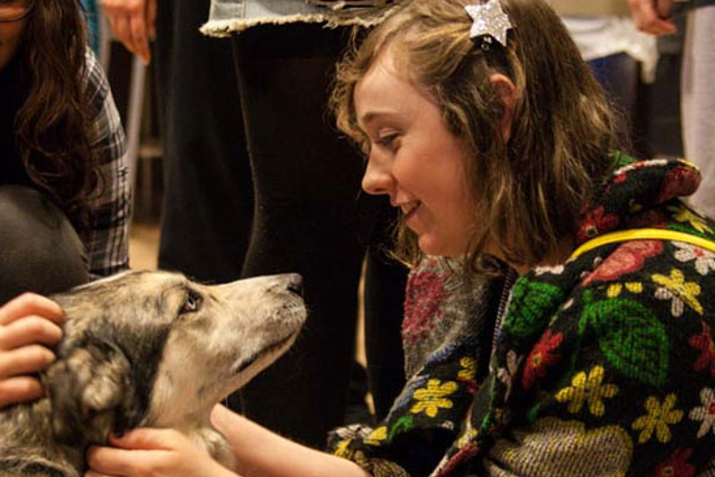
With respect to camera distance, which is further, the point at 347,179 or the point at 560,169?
the point at 347,179

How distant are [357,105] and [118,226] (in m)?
0.78

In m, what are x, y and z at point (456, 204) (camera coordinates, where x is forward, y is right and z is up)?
(1.52, 0.12, 0.04)

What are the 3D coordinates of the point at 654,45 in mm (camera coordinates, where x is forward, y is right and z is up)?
(4338, 1045, 683)

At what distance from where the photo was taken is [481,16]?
1472mm

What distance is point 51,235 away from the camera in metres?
1.98

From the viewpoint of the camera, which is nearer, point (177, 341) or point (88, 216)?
point (177, 341)

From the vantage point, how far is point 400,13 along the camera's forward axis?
157 centimetres

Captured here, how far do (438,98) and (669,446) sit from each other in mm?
482

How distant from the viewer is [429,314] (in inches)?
70.1

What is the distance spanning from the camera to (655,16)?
8.76 ft

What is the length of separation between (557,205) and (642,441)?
1.01 feet

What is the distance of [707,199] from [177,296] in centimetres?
134

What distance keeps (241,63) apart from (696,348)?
87 cm

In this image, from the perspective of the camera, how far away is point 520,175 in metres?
1.47

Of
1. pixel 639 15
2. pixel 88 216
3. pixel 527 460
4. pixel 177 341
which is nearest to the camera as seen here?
pixel 527 460

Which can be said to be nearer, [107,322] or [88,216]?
[107,322]

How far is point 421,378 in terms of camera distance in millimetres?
1726

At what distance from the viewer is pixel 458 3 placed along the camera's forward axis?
59.8 inches

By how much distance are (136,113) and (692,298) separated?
3.95 metres

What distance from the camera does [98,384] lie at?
56.7 inches

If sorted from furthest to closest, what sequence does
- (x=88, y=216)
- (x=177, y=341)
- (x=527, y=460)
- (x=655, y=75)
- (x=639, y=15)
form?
(x=655, y=75) → (x=639, y=15) → (x=88, y=216) → (x=177, y=341) → (x=527, y=460)

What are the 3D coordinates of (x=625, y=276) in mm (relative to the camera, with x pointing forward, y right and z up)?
(1349, 293, -41)
